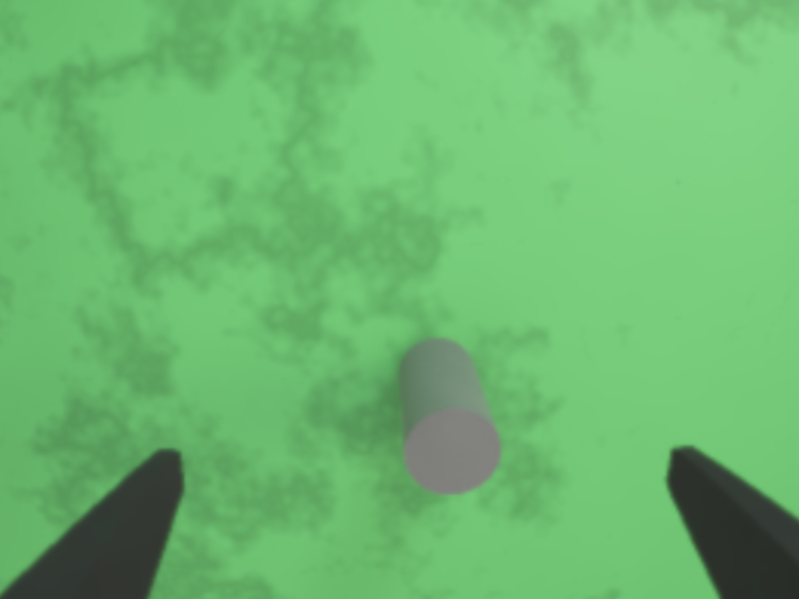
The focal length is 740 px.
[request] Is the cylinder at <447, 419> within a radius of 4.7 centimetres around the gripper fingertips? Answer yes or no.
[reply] No.
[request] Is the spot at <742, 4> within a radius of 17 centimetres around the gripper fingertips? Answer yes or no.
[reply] No.
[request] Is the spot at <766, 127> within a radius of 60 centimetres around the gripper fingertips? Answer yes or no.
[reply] Yes.
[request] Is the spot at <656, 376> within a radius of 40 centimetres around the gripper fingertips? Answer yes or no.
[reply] Yes.
